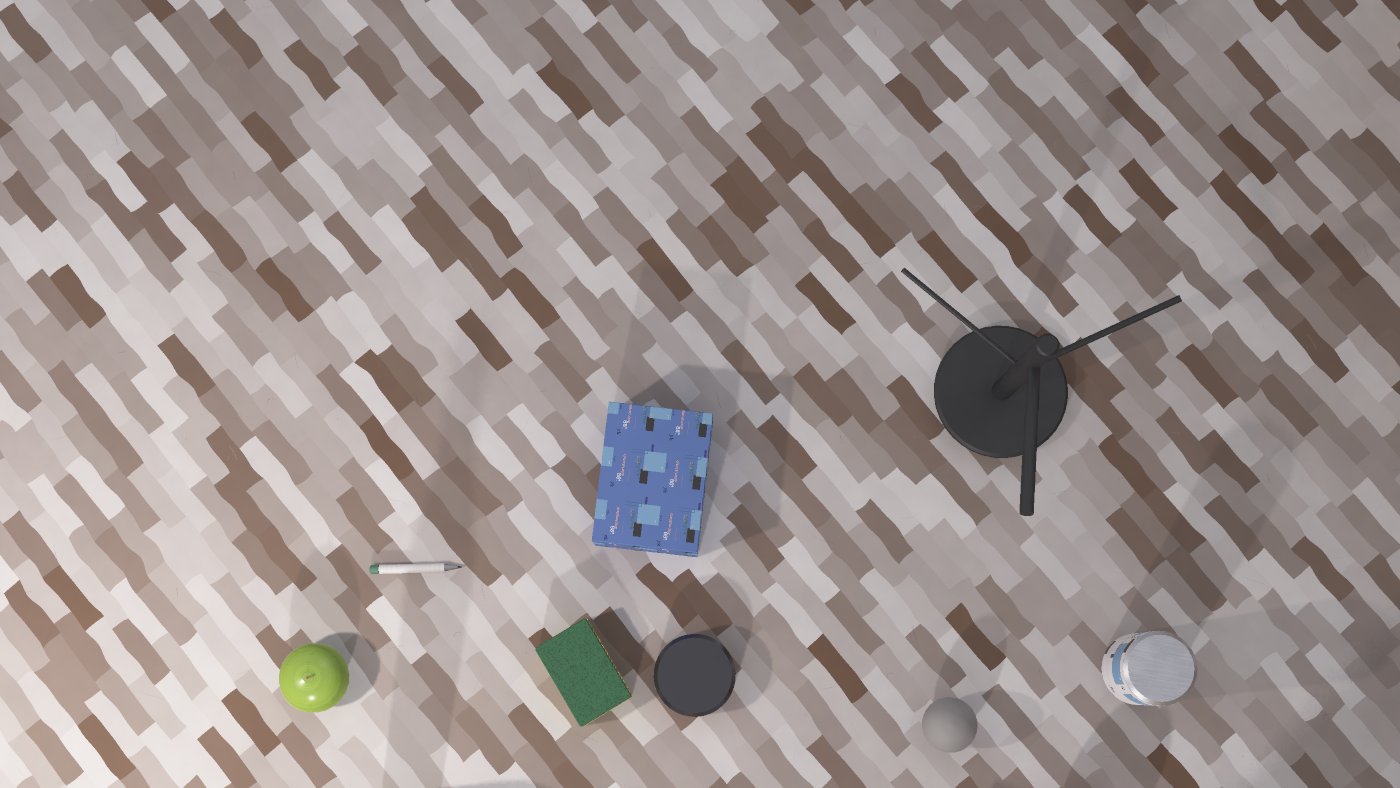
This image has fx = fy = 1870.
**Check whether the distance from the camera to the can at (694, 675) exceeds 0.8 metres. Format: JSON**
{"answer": true}

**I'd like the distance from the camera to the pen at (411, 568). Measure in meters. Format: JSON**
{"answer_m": 2.0}

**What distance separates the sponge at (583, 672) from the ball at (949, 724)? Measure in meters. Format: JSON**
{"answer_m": 0.4}

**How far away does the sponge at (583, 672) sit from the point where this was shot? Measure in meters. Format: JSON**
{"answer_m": 1.9}

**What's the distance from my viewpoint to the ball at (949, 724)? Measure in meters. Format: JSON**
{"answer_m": 1.9}

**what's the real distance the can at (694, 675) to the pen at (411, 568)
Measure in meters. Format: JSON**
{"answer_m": 0.3}

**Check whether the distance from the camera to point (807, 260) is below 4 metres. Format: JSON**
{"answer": true}

